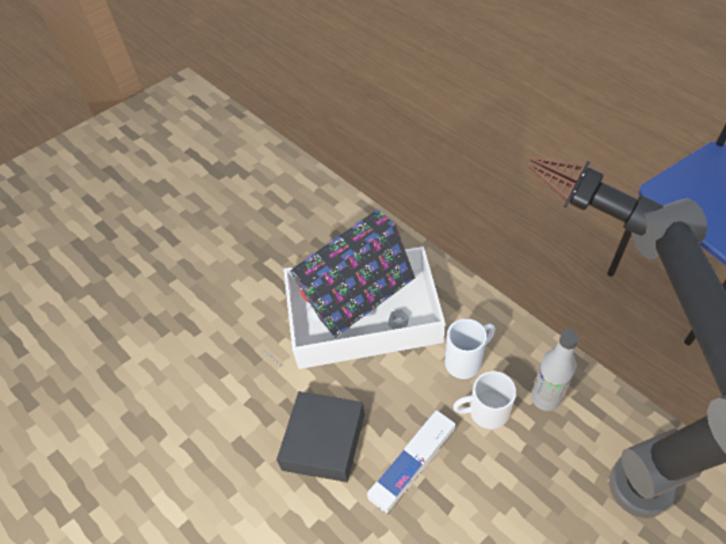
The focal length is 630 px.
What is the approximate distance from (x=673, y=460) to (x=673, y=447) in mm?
23

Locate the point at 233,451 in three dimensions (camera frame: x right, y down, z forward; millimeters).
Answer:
(-238, 335, 1200)

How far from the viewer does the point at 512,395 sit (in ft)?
3.780

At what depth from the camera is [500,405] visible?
1.208m

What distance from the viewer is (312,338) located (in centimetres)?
133.0

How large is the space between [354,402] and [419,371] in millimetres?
165

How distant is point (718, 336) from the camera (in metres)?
0.816

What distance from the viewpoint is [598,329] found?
7.304 feet

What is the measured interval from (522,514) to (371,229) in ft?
1.920

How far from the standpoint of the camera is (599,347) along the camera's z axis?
2183 mm

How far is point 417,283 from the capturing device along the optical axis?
139.7 cm

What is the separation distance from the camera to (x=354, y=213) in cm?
153.8

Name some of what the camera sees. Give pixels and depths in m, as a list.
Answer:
- box (355, 272): 1.206 m
- mug (490, 395): 1.222 m
- bottle (556, 372): 1.084 m

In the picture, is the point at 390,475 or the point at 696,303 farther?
the point at 390,475

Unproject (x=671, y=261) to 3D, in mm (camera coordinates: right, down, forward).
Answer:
(497, -16, 980)

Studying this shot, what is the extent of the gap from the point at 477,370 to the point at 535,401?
0.129 meters
